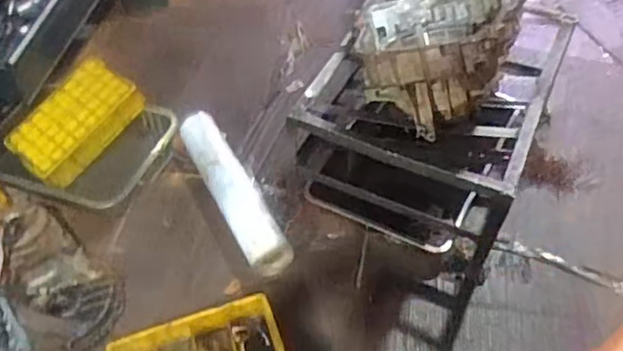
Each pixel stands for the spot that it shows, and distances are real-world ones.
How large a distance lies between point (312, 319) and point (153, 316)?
1.205 ft

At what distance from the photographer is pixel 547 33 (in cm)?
179.4

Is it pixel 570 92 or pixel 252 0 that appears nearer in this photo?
pixel 570 92

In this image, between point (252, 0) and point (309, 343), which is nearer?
point (309, 343)

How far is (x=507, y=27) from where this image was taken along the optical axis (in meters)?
1.036

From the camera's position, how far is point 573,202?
1.550 metres

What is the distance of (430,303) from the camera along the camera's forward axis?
140.9 cm

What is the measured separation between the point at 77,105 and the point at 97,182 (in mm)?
223

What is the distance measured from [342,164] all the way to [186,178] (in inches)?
18.07

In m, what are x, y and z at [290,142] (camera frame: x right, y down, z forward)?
(-0.054, -0.085, 1.593)

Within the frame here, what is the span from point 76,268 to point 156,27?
0.998m

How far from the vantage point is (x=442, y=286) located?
4.698ft

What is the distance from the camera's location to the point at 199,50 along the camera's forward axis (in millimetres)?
1964

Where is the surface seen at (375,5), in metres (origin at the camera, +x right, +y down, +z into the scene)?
(0.148, -0.392, 1.403)

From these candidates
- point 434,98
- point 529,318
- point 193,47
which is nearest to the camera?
point 434,98

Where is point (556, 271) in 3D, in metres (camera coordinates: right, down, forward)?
(0.567, 0.221, 1.439)

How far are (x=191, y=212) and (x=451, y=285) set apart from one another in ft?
2.144

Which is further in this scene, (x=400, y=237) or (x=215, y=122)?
(x=215, y=122)

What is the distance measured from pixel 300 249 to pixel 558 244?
616 mm

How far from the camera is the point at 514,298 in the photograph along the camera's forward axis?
4.630 ft

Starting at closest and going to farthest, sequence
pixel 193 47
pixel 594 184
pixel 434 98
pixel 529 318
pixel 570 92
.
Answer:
1. pixel 434 98
2. pixel 529 318
3. pixel 594 184
4. pixel 570 92
5. pixel 193 47

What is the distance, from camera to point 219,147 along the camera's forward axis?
1.611m

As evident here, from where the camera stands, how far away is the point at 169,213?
152.5 cm
